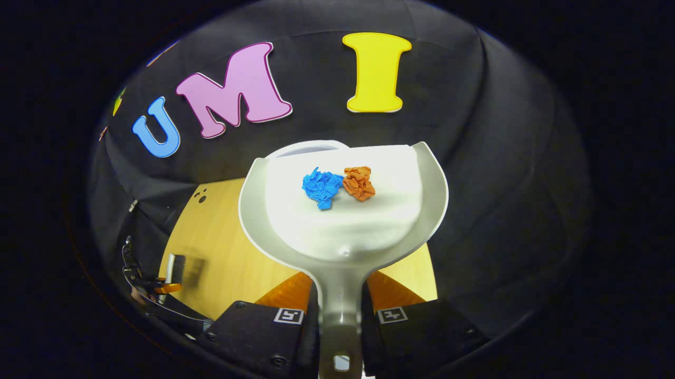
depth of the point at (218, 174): 21.6 in
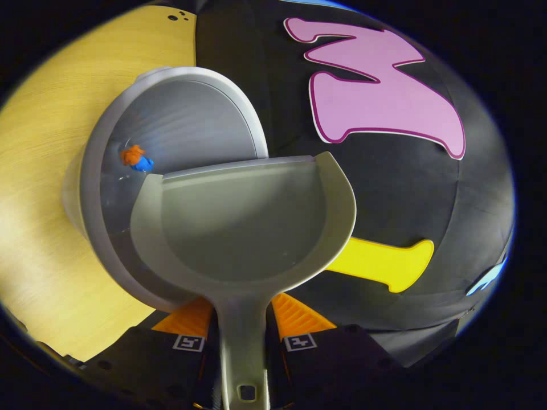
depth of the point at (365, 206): 15.7 in
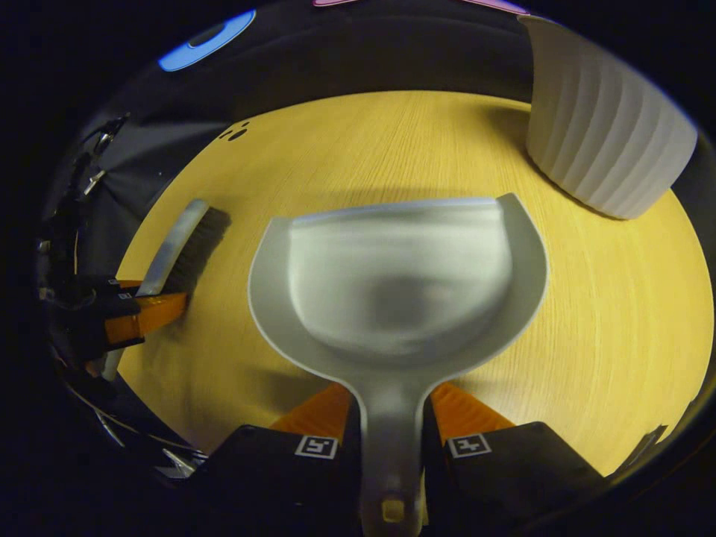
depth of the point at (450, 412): 3.3 in
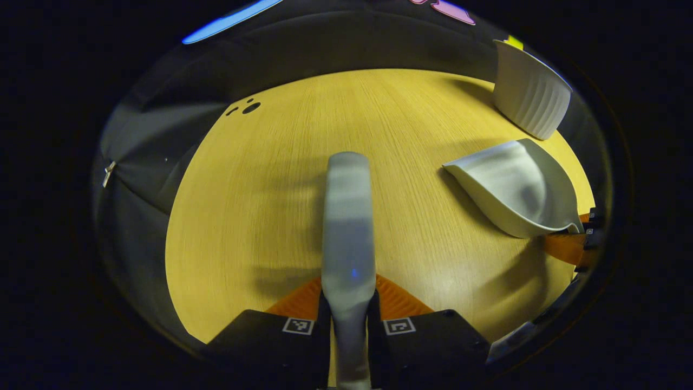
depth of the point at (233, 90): 15.1 in
